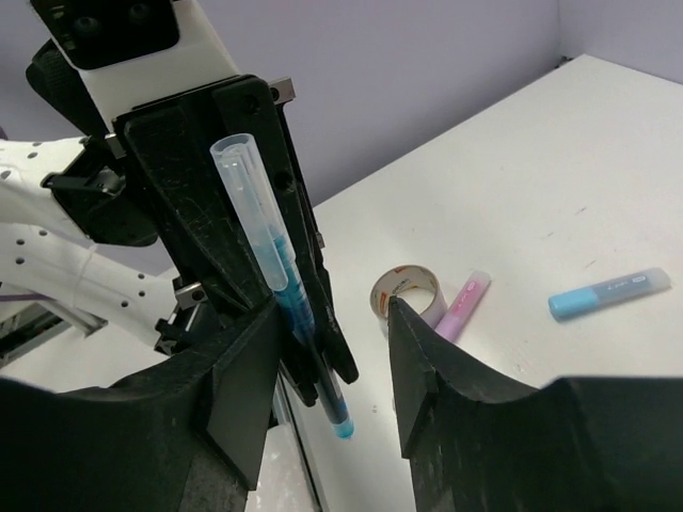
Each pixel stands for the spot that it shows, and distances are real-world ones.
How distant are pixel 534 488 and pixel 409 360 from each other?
0.057m

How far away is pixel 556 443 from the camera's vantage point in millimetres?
33

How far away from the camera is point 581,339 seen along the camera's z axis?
0.427 m

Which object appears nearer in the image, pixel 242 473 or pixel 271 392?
pixel 242 473

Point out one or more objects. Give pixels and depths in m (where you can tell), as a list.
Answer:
- clear tape ring (411, 293)
- pen (286, 293): 0.135 m
- pink stick (461, 304): 0.490 m
- blue stick (608, 293): 0.434 m

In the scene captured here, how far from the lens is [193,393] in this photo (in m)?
0.068

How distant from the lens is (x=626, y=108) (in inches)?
24.25

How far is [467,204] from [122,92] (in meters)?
0.522

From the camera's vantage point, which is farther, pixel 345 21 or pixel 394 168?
pixel 394 168

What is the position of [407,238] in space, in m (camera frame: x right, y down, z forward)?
(0.082, -0.021, 0.611)

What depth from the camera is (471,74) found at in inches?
29.77

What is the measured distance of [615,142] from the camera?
0.583 meters

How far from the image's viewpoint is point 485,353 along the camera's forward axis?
1.495 ft

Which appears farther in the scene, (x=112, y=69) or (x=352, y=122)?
(x=352, y=122)

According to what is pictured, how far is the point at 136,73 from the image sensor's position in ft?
0.507

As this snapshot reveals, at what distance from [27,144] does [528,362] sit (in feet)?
1.580

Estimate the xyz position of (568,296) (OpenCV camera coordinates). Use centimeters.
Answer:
(23.3, 4.6, 44.6)

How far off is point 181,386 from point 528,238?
0.530 meters
